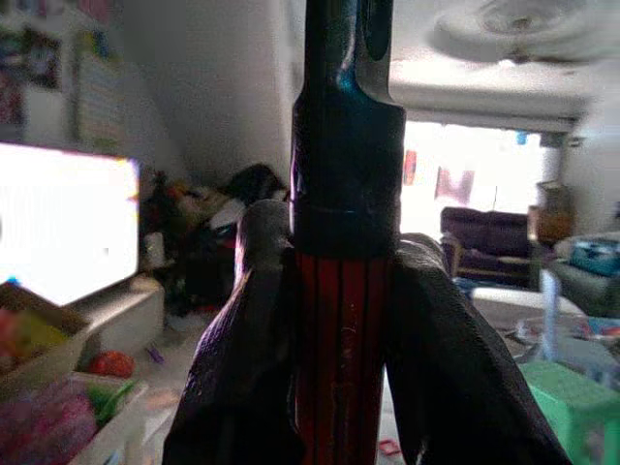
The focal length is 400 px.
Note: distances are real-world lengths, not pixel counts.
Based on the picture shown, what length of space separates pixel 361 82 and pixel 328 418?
0.067m

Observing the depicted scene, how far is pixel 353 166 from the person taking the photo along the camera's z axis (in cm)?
7.0

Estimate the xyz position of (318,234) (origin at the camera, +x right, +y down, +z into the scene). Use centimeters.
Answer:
(0.1, 0.1, 7.4)

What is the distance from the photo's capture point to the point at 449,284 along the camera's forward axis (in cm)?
8.3

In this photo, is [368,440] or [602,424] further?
[602,424]

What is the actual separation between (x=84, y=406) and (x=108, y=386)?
0.531ft

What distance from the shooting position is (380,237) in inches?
2.98

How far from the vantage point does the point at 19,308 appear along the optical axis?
3.385 ft

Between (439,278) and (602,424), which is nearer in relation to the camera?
(439,278)

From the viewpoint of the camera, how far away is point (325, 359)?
77 mm

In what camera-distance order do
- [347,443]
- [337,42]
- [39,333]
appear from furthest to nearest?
[39,333] > [347,443] > [337,42]

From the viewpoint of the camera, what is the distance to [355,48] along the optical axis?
6.6cm

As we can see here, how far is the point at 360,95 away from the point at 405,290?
4.1 cm

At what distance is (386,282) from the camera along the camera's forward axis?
8.2 centimetres

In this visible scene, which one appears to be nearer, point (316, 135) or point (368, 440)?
point (316, 135)

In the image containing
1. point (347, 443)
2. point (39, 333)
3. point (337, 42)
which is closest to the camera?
point (337, 42)

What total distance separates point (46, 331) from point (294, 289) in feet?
3.875

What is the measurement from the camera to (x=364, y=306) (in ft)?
0.258

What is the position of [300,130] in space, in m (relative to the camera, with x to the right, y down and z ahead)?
(-0.002, -0.019, 0.076)

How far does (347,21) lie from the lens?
65mm

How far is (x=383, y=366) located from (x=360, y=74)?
65 mm

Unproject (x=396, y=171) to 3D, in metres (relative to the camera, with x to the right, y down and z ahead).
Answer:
(0.015, -0.011, 0.072)
